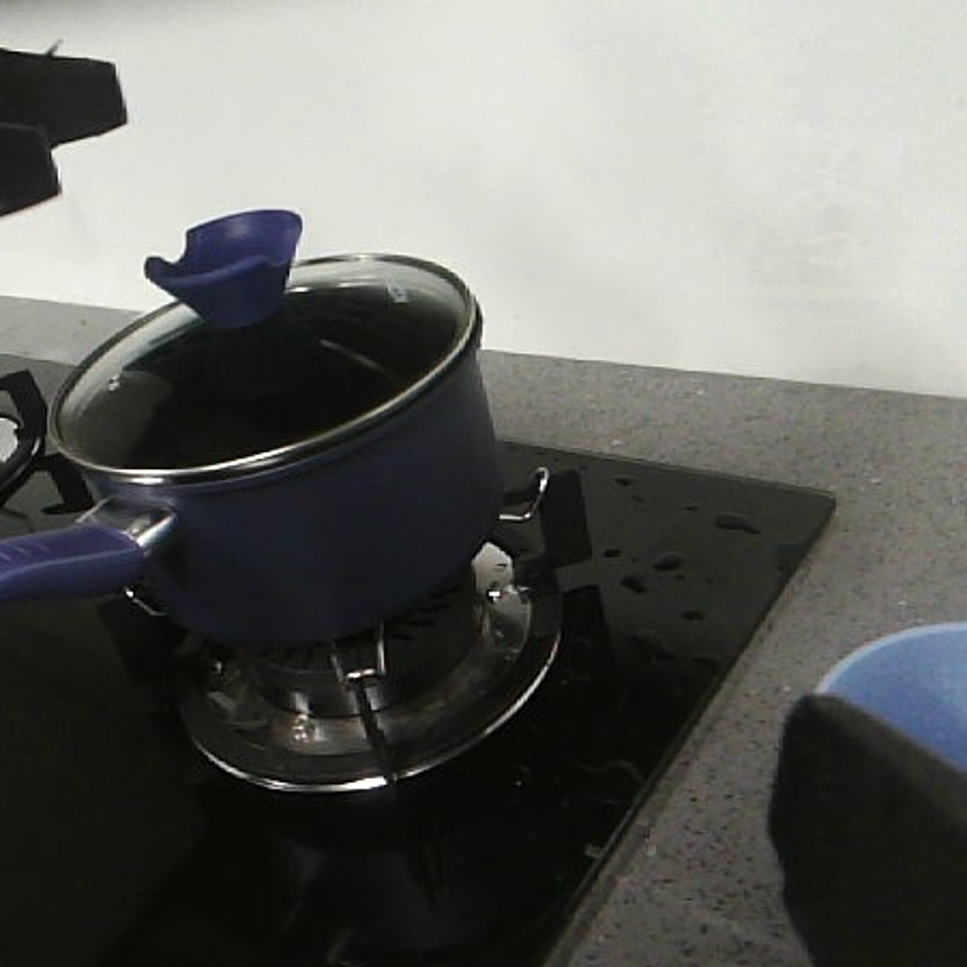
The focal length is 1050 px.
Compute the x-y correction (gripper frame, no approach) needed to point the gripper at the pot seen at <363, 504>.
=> left: 0.7 cm, down: 5.7 cm
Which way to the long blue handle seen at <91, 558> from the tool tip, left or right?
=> left
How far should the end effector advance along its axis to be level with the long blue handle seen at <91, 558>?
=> 20.5 cm
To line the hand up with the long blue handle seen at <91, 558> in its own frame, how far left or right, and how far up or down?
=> left: 9.2 cm, down: 6.4 cm
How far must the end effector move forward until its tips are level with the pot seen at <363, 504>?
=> 23.0 cm
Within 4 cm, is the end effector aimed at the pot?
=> no
